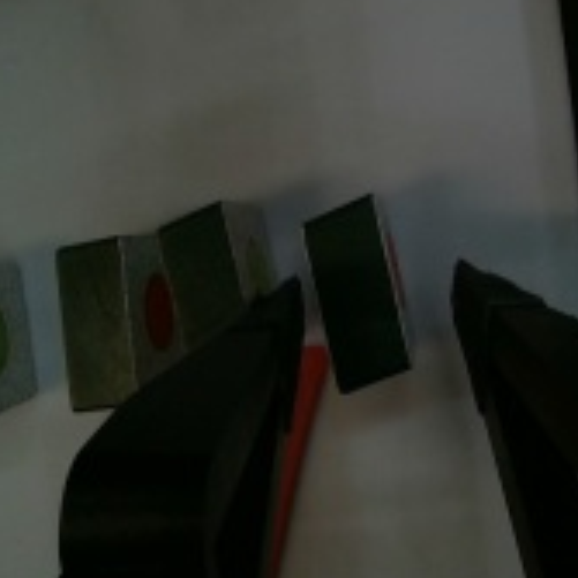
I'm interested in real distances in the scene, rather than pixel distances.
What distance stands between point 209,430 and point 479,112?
0.411 feet

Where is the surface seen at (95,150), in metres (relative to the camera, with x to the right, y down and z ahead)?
(-0.068, -0.037, 0.199)

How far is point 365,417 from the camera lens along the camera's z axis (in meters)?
0.181

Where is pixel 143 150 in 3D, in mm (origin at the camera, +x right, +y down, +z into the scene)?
(-51, -36, 194)

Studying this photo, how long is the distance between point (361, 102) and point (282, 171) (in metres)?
0.032

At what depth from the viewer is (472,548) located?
176 mm

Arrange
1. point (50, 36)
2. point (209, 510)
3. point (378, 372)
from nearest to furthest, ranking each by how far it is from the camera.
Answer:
point (209, 510)
point (378, 372)
point (50, 36)

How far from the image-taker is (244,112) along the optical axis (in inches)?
7.28

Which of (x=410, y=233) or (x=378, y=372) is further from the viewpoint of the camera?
(x=410, y=233)

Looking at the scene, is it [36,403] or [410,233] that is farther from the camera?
[36,403]

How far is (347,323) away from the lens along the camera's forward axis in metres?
0.152

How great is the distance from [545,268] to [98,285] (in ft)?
0.445

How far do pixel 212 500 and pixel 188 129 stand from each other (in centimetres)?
13.0

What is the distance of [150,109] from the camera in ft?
0.632

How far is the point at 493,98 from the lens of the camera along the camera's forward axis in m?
0.165

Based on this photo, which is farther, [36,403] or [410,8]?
[36,403]

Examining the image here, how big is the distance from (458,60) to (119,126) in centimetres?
11.8

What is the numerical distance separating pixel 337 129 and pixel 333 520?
9.8cm

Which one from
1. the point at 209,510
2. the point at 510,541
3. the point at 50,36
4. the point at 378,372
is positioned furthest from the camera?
the point at 50,36

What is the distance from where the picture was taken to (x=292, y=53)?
180 millimetres

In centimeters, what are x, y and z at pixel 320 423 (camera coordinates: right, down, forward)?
(1.1, 3.4, 18.5)

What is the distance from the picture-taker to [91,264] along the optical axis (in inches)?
6.38

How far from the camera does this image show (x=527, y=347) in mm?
97
